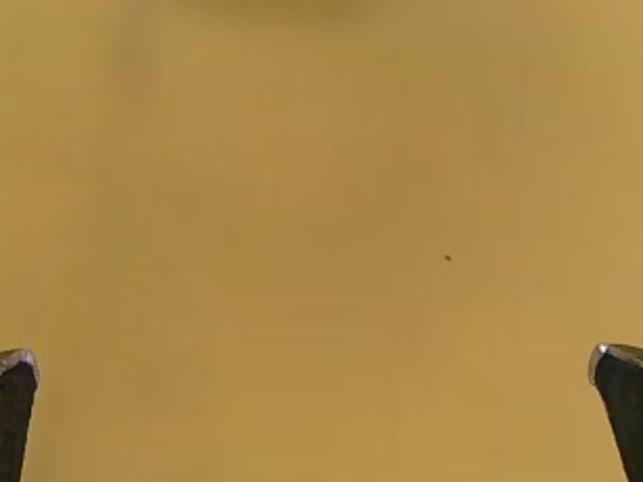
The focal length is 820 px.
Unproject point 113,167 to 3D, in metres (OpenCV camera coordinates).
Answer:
(-0.036, -0.012, 0.140)

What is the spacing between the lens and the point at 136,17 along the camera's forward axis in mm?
147

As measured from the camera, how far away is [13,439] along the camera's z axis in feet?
0.30

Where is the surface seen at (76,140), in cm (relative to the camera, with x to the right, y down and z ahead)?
(-4.2, -1.7, 14.0)

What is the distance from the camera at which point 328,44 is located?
15.3 cm

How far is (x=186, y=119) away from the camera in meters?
0.14

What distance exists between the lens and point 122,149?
0.463 ft

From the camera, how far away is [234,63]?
0.15m

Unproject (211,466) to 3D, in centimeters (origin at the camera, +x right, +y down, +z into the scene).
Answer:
(-1.7, 3.5, 12.5)

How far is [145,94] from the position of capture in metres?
0.14

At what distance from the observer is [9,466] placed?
0.09m

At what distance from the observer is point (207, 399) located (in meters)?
0.13
